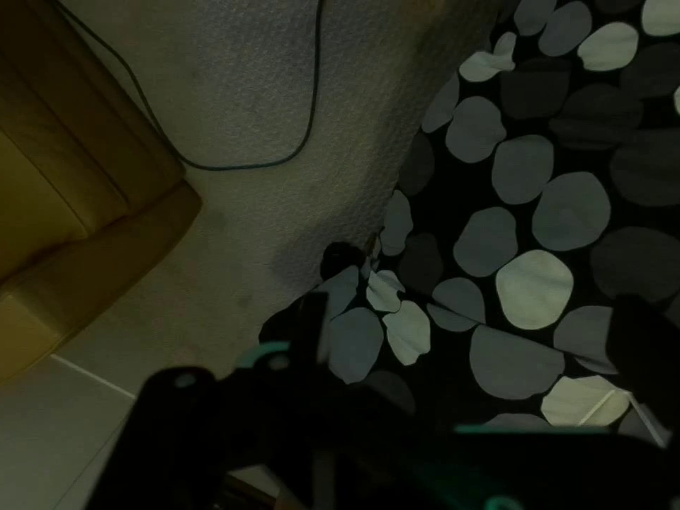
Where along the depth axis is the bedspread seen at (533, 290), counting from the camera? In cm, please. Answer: Approx. 52.5 centimetres.
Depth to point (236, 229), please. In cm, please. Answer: Approx. 126.7 centimetres.
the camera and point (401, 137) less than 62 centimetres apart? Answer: No.
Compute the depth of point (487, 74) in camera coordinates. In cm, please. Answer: Approx. 57.4 centimetres.
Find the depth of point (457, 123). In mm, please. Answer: Approx. 604 millimetres.
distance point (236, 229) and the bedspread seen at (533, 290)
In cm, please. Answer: Approx. 87.1 centimetres.
